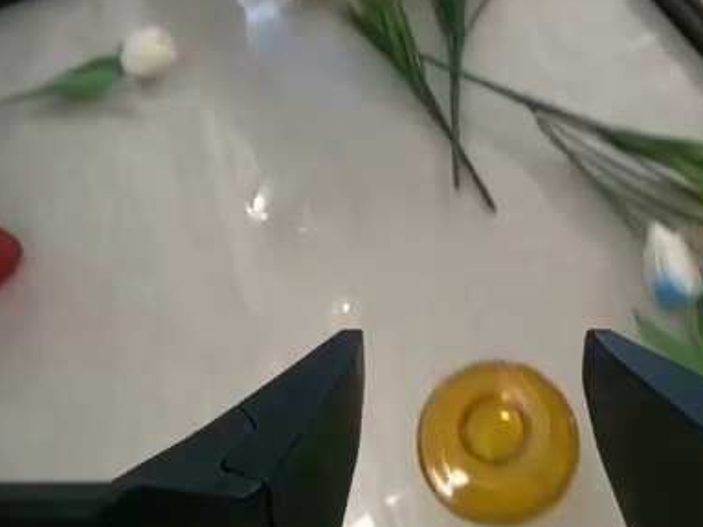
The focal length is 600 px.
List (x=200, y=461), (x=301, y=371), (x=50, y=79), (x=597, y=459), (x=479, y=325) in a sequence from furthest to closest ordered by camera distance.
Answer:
(x=50, y=79), (x=479, y=325), (x=597, y=459), (x=301, y=371), (x=200, y=461)

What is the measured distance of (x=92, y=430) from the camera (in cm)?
39.6

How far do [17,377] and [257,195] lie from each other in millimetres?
198

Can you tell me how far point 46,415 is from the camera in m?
0.408

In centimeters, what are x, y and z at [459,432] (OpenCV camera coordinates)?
(4.6, 7.2, 24.8)

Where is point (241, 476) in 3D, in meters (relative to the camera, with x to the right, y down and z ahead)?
(-0.010, 0.021, 0.060)

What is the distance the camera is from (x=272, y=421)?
0.072 metres

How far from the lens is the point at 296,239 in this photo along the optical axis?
421 mm

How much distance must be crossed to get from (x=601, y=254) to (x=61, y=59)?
0.485 meters

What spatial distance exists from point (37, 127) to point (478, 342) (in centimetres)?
40.5

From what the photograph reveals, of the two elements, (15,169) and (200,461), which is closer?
(200,461)

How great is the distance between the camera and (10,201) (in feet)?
1.624

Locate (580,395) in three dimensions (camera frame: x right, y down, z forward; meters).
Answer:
(0.134, 0.077, 0.333)

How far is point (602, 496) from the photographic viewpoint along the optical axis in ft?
1.011

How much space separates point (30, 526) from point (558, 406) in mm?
254

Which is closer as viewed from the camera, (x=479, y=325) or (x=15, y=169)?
(x=479, y=325)

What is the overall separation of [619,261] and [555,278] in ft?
0.140

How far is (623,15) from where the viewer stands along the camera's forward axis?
440 mm

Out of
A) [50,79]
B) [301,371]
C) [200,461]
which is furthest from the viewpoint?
[50,79]

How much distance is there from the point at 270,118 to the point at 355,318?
7.21 inches

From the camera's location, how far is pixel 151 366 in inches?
15.97

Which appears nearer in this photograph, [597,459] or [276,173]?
[597,459]

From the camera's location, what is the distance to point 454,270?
0.385 meters
